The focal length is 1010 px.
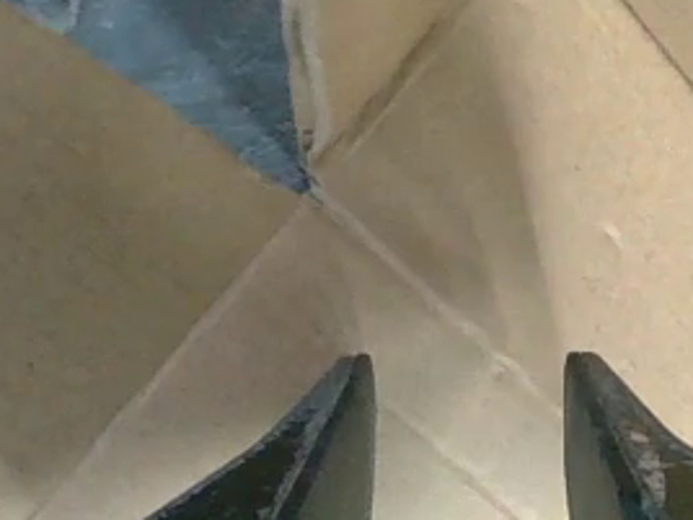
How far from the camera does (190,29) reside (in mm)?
141

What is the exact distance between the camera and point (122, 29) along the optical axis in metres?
0.139

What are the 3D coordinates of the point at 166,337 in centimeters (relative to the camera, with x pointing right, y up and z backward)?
(-2.4, -1.1, -14.4)

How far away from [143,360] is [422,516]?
0.166 ft

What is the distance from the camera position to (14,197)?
0.446ft

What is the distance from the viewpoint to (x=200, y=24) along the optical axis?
142 mm

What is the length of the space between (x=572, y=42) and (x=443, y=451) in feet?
0.224

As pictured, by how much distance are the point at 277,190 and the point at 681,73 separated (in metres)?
0.071

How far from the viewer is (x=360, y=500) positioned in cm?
13.1

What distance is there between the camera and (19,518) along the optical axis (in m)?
0.137

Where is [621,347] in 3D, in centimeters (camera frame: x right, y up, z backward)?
(4.7, -1.5, -16.8)

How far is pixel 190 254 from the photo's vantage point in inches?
5.67

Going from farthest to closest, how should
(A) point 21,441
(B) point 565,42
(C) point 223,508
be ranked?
(B) point 565,42 → (A) point 21,441 → (C) point 223,508

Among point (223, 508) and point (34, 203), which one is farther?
point (34, 203)

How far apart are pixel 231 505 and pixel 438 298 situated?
69 mm

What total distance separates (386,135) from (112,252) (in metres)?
0.042

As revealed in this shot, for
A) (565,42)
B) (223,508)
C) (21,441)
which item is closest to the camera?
(223,508)

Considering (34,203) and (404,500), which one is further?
(404,500)

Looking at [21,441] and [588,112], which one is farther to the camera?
[588,112]

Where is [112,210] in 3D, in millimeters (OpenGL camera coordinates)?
(-31, 7, -140)

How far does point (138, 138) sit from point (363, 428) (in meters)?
0.049

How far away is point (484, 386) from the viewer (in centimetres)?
16.1

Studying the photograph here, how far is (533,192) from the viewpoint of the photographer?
0.523 feet
